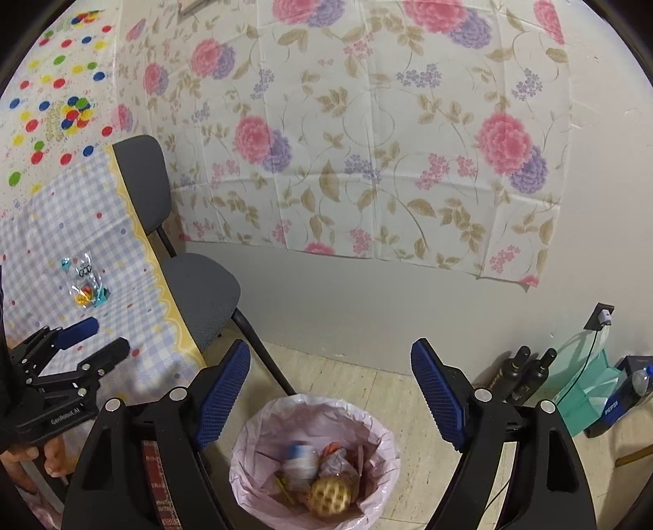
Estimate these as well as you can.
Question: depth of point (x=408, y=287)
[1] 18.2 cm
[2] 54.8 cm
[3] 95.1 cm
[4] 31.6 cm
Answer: 2

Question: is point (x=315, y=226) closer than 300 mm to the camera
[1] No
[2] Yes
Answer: 1

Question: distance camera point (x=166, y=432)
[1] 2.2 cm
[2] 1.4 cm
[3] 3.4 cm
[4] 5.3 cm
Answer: 4

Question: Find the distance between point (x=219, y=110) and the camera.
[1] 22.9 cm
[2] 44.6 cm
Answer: 2

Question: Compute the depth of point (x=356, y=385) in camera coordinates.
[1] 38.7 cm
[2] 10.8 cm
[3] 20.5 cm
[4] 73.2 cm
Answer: 4

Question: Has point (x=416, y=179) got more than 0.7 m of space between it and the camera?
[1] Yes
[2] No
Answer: 2

